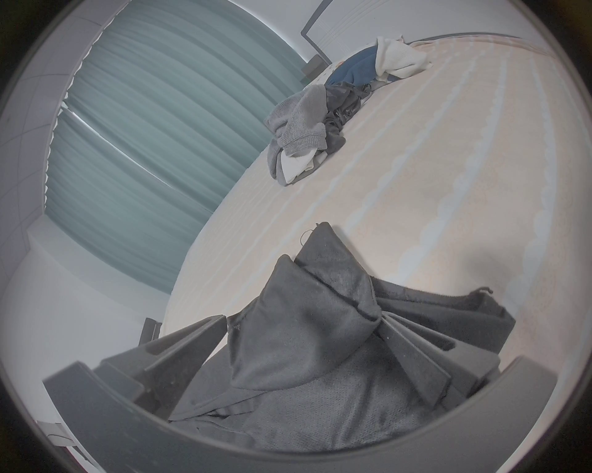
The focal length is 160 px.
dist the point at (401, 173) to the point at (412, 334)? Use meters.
0.159 meters
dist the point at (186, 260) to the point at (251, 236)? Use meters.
1.154 meters
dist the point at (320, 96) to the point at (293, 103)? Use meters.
0.061 meters
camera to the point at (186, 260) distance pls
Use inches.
45.4 inches
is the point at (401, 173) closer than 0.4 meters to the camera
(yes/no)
Yes
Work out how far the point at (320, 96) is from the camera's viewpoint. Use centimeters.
27.2 centimeters
